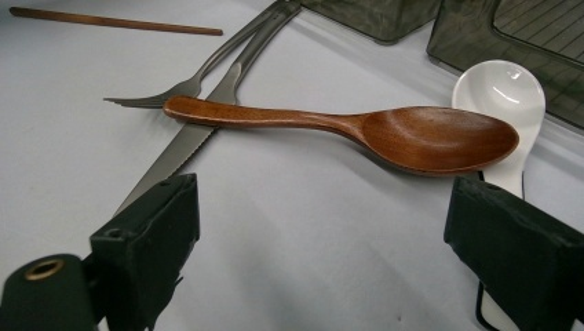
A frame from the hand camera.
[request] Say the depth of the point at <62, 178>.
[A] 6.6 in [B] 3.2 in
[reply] A
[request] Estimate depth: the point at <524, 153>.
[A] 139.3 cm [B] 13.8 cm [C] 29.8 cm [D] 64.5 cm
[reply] B
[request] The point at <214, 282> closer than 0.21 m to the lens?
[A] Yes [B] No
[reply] A
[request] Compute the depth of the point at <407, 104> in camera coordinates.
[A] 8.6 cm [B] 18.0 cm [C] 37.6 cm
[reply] B
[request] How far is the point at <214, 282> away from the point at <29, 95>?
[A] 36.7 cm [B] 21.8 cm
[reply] B
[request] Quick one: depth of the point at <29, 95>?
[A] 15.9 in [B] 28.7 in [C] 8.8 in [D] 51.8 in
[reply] C
